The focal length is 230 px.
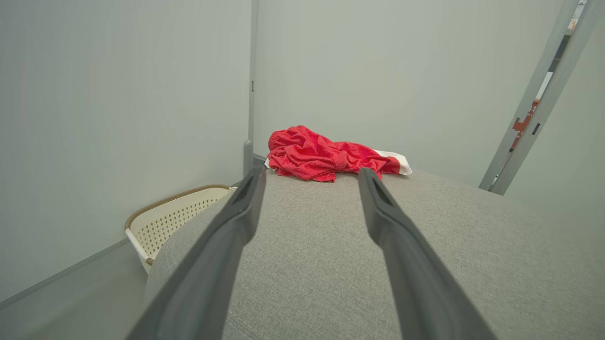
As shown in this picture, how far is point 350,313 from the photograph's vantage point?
228 millimetres

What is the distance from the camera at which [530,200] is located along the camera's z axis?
70.3cm

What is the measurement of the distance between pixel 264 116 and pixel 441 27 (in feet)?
2.426

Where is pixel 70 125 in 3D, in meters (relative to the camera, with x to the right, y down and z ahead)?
(-0.444, -0.071, 0.422)

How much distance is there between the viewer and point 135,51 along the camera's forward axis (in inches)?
18.62

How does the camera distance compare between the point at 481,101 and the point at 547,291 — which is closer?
the point at 547,291

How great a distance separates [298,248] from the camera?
0.941 ft

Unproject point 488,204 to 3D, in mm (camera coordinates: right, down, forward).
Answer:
(345, 78, 419)

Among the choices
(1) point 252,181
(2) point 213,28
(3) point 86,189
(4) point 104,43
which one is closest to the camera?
(1) point 252,181

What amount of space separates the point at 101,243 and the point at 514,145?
1179 mm

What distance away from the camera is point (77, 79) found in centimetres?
40.8

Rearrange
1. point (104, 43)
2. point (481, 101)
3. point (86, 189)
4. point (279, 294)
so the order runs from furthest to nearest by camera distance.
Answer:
point (481, 101), point (86, 189), point (104, 43), point (279, 294)

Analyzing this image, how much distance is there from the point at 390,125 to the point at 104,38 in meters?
0.816

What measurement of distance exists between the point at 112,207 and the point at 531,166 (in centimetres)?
116.9

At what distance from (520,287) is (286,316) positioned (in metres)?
0.273

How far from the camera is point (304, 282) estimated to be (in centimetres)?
25.1

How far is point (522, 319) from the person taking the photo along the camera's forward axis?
8.86 inches

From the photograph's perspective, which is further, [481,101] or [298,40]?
[298,40]

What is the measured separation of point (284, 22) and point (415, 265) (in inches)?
39.60

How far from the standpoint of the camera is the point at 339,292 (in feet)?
0.801

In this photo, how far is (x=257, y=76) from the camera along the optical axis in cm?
101.8

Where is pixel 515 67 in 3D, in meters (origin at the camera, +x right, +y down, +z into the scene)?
(0.602, -0.269, 0.624)
